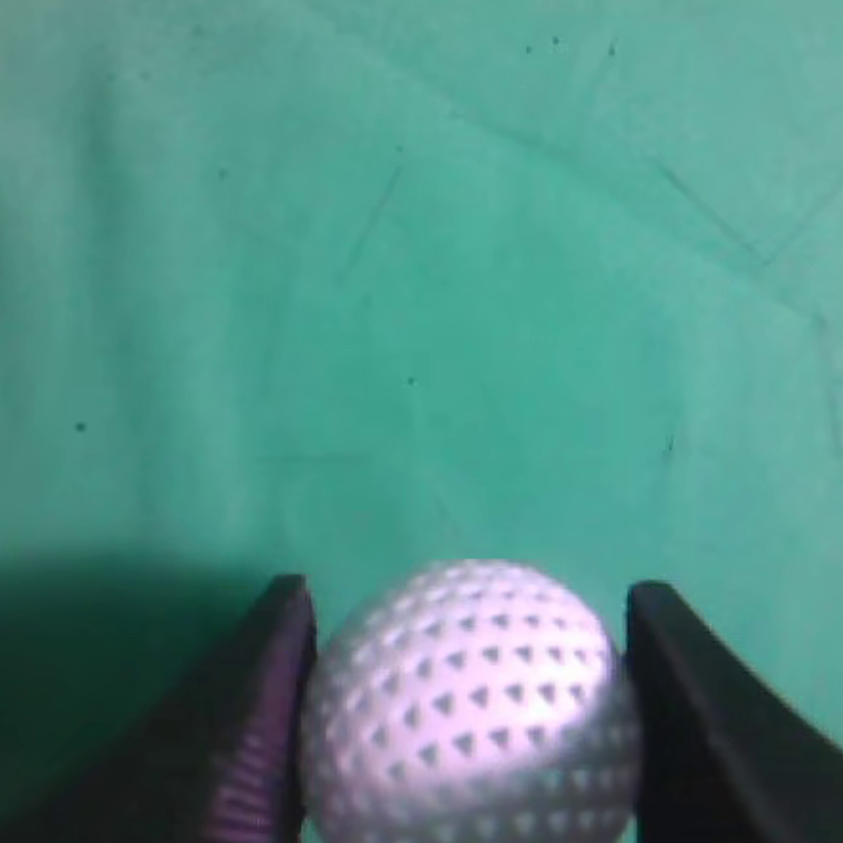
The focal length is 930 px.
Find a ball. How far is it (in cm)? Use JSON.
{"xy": [473, 725], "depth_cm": 9.1}
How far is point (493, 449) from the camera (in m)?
0.212
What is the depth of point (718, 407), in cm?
21.0
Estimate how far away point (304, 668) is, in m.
0.099
